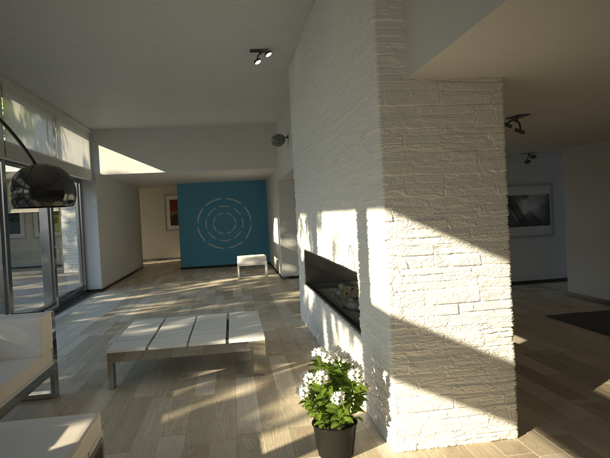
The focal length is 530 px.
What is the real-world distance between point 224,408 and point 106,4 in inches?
129

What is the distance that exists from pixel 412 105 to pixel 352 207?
912 millimetres

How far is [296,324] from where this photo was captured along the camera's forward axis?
6.14m

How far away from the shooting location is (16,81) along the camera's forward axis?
640 centimetres

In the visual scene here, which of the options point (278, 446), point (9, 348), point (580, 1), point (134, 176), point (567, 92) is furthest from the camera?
point (134, 176)

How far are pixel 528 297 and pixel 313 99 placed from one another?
4.31 m

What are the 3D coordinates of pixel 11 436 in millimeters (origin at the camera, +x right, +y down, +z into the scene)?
(-1285, 936, 2313)

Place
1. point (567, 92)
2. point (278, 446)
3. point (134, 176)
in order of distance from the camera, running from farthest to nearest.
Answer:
point (134, 176) > point (567, 92) > point (278, 446)

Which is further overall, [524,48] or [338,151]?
[338,151]

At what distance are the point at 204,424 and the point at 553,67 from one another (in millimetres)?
2843

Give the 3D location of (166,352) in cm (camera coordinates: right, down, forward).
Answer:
(-108, 102, 413)

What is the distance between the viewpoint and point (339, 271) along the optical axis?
6.01m

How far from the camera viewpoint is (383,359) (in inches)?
114

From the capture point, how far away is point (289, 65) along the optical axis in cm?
628

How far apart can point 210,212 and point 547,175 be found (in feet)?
27.0

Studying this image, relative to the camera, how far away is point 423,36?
2.50 metres

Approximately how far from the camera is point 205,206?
1360cm

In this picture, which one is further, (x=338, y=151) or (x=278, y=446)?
(x=338, y=151)

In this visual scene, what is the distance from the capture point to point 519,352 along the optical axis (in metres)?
4.50

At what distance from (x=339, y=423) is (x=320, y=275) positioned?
10.9 feet

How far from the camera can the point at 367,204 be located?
3051mm

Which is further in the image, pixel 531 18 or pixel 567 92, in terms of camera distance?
pixel 567 92

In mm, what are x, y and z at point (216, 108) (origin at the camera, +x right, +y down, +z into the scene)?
(-1440, -1844, 8601)
